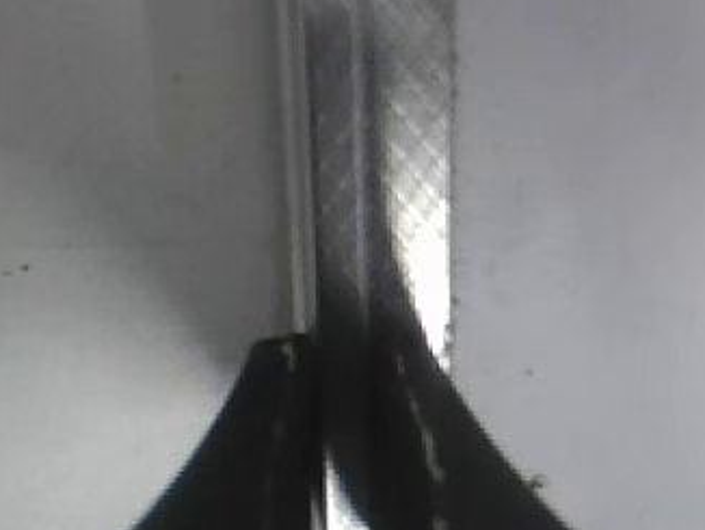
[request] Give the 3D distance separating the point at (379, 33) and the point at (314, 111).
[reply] Looks like 11 mm.
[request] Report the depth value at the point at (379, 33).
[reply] 109 mm from the camera.
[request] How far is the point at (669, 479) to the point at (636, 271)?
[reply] That's roughly 32 mm.
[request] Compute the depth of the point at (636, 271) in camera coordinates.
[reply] Its depth is about 134 mm.
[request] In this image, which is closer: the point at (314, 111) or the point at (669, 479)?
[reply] It's the point at (314, 111).
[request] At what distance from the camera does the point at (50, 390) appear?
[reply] About 127 mm from the camera.
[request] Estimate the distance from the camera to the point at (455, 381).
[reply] It's 135 mm away.
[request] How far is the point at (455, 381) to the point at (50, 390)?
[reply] Roughly 49 mm.
